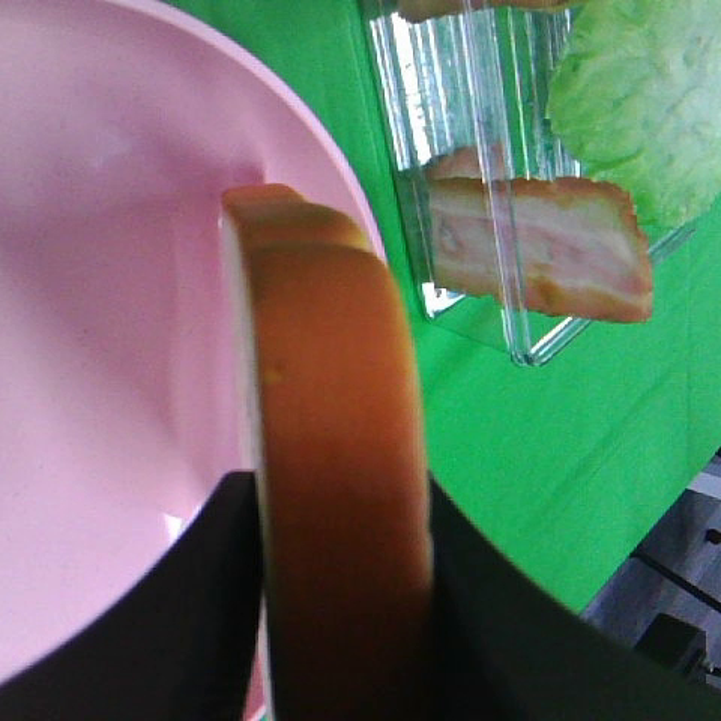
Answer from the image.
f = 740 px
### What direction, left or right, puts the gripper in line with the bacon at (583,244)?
Right

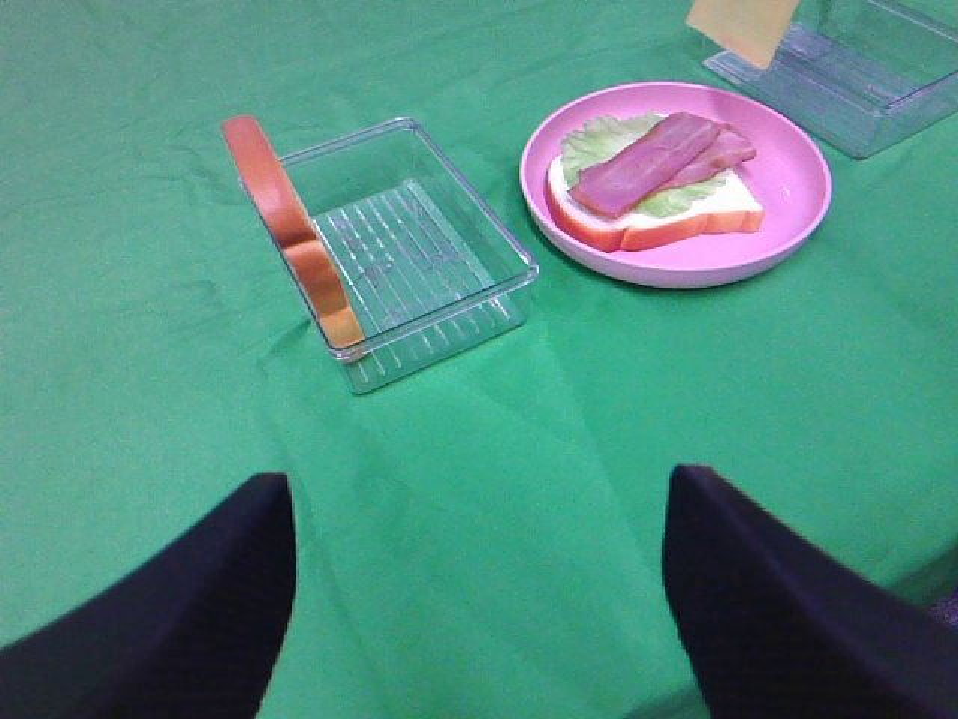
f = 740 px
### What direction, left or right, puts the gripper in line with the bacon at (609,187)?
Right

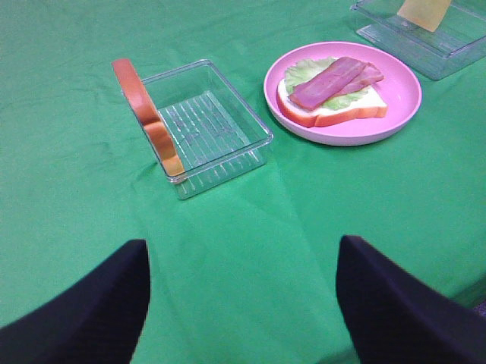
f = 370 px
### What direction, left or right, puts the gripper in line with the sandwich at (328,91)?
Right

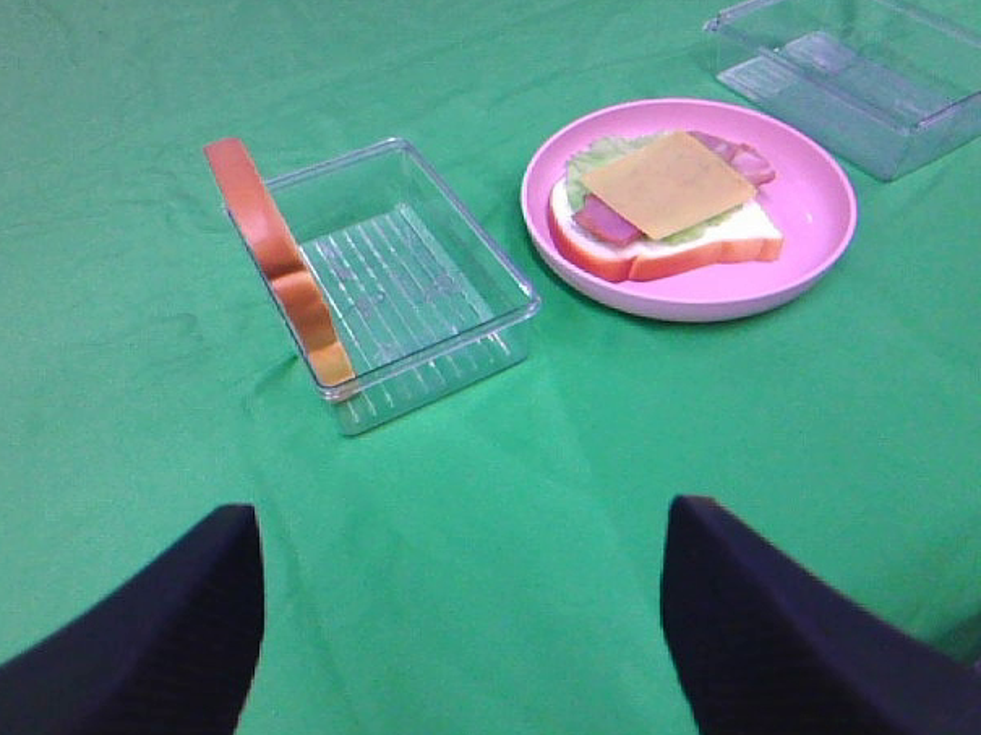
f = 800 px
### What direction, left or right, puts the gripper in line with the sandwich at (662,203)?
Right

